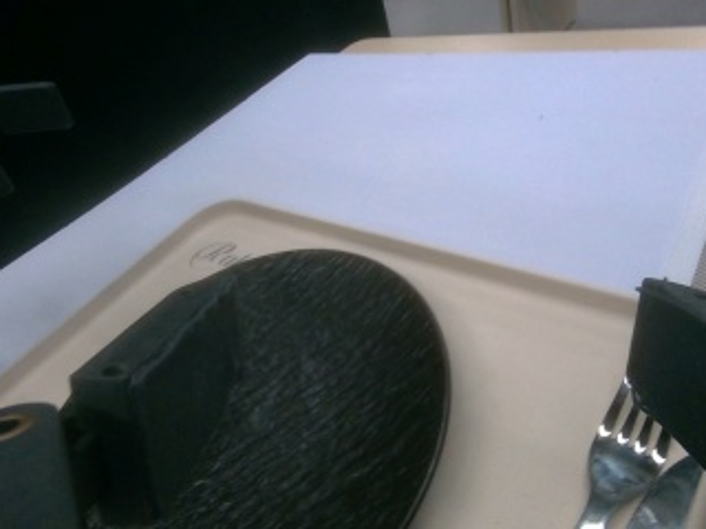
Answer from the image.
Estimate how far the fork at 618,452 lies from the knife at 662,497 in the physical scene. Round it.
2 cm.
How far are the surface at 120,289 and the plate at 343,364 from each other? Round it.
21 cm.
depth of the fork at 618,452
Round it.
18 cm.
